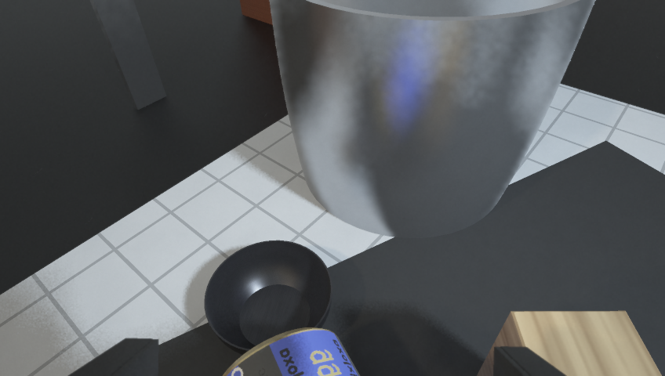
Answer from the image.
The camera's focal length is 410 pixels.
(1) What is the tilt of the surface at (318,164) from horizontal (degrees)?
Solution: 85 degrees
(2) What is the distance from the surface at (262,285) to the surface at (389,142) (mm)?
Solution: 140mm
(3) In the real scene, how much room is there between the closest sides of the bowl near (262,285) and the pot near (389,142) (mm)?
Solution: 55mm
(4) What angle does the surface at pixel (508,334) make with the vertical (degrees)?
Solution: 0 degrees
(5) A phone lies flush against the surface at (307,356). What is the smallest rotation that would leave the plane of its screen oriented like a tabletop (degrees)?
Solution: 22 degrees
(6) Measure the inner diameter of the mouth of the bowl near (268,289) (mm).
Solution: 80mm
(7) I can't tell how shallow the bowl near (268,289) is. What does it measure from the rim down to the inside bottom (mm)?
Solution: 31mm
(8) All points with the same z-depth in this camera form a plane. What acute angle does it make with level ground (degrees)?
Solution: 46 degrees
